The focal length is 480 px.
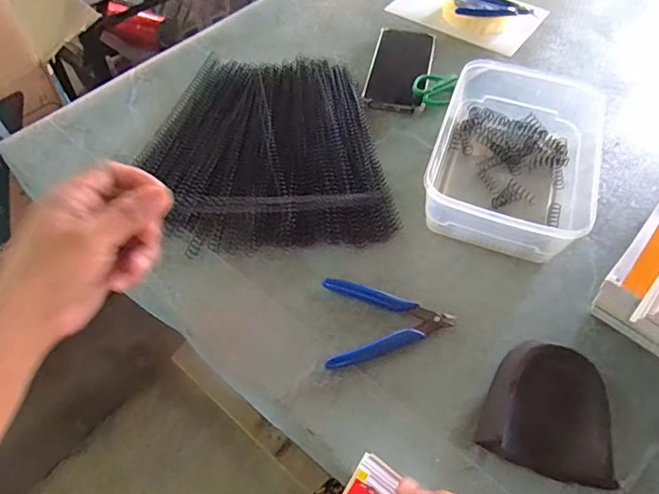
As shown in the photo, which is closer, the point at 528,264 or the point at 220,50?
the point at 528,264

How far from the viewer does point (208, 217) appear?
50.0cm

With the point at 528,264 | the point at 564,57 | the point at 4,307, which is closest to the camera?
the point at 4,307

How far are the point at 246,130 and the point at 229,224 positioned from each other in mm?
135

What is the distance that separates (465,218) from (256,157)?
0.241 m

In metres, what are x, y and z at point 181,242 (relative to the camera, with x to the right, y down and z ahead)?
(-0.151, -0.005, 0.485)

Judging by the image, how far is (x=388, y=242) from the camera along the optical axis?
0.493m

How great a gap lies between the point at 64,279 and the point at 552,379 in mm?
357

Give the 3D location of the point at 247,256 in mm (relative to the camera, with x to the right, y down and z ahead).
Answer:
(-82, 10, 480)

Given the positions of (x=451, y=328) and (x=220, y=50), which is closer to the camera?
(x=451, y=328)

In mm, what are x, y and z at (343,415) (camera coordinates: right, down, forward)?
(12, 138, 390)

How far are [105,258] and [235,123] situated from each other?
0.328m

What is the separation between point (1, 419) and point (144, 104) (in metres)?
0.438

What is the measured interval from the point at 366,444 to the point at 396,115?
401mm

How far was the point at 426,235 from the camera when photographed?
49.9 centimetres

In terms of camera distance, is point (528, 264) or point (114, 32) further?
point (114, 32)

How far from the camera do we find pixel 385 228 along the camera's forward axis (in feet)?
1.628

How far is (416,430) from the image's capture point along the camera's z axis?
385 mm

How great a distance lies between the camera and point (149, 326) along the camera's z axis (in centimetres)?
136.6

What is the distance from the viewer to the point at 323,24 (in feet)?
2.463

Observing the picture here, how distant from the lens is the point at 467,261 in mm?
483

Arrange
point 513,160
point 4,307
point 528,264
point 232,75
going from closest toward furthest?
1. point 4,307
2. point 528,264
3. point 513,160
4. point 232,75

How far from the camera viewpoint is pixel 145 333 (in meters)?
1.361
